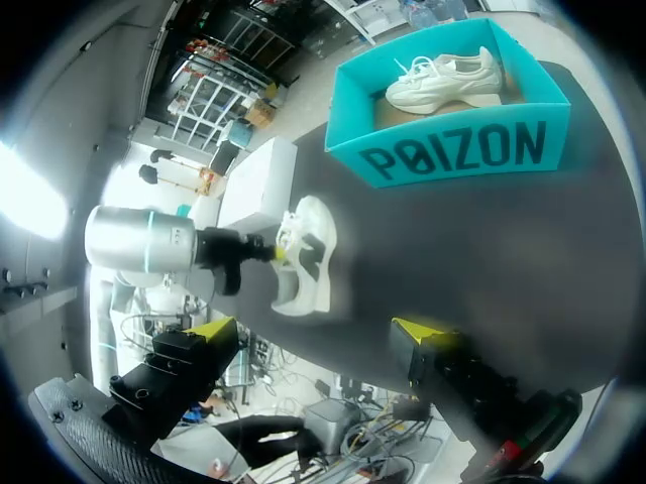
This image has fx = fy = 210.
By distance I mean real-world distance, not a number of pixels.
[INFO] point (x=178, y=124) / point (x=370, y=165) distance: 4.7 metres
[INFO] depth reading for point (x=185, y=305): 3.4 metres
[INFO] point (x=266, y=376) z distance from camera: 1.7 metres
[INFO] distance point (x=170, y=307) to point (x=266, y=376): 2.8 metres
